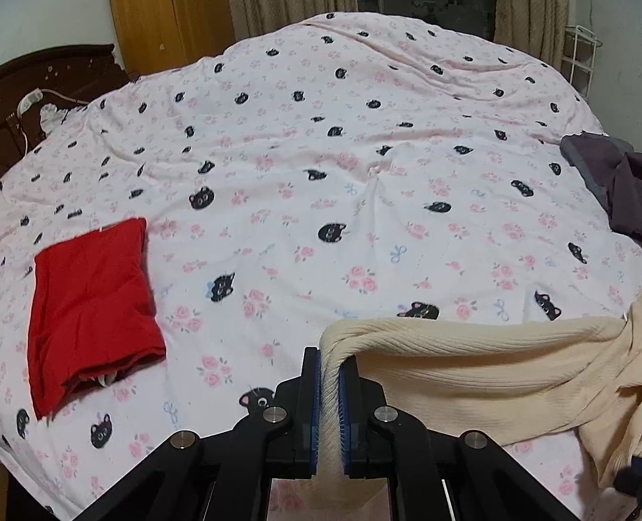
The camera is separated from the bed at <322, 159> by 0.39 m.
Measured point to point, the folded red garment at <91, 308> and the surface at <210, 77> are 0.63 m apart.
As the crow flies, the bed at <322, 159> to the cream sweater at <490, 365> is 0.34 m.
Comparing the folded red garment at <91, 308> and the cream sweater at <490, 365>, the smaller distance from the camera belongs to the cream sweater.
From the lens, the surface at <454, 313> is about 0.21 m away.
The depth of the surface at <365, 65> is 0.61 m.
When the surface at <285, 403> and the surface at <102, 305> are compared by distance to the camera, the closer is the surface at <285, 403>.
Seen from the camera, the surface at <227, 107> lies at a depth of 0.60 m.
